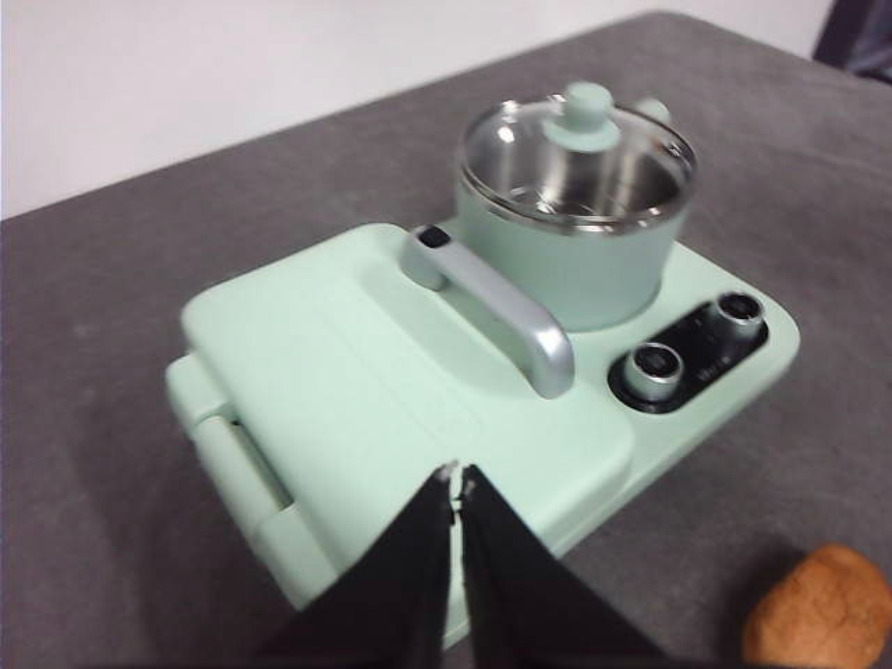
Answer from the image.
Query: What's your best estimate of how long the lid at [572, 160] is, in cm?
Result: Around 15.1 cm
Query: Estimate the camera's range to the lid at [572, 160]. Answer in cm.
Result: Around 41.3 cm
